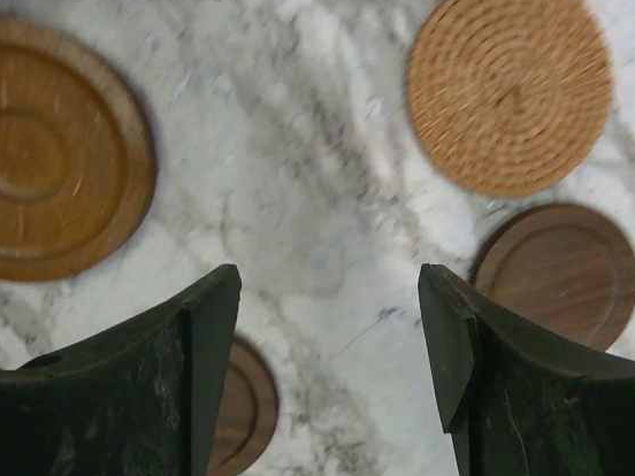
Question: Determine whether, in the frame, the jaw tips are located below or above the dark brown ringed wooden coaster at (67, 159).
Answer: Below.

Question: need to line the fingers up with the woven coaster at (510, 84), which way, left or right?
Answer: right

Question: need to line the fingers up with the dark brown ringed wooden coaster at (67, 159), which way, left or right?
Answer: left

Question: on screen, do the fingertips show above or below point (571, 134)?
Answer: Below.

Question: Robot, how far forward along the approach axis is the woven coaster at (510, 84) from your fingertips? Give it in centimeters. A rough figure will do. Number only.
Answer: 9

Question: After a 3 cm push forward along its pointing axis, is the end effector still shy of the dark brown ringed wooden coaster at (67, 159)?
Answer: Yep.

